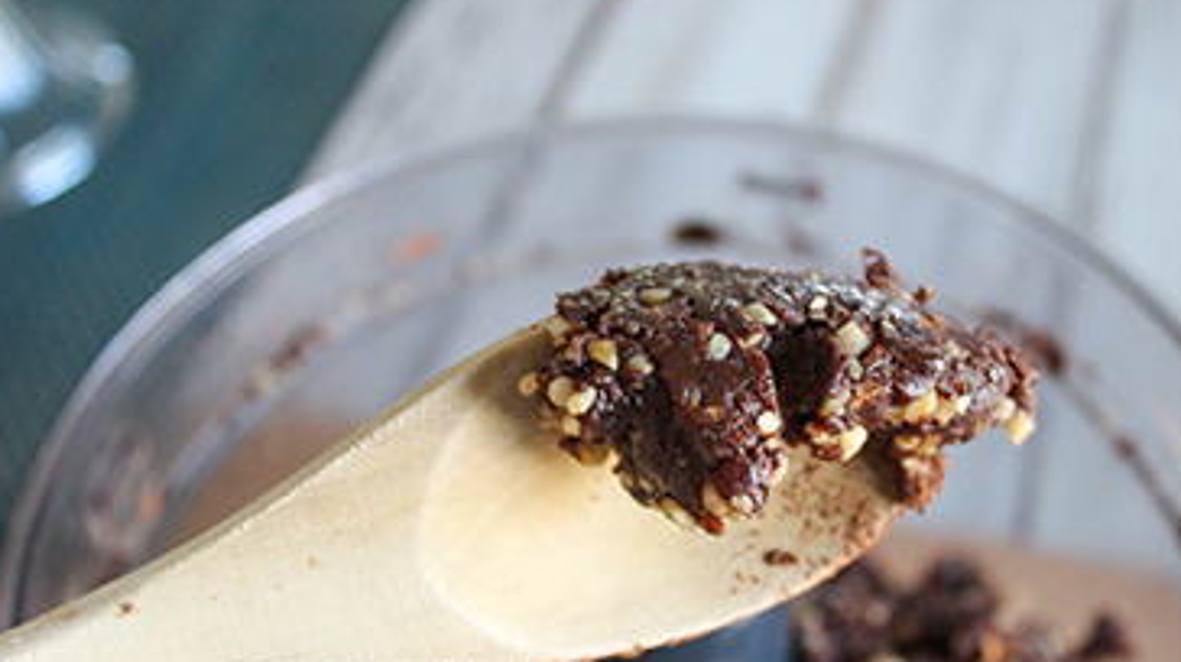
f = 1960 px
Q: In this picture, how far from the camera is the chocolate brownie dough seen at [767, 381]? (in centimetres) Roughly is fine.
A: 23 centimetres from the camera.
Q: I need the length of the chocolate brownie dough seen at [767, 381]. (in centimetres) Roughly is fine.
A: It's about 6 centimetres long.
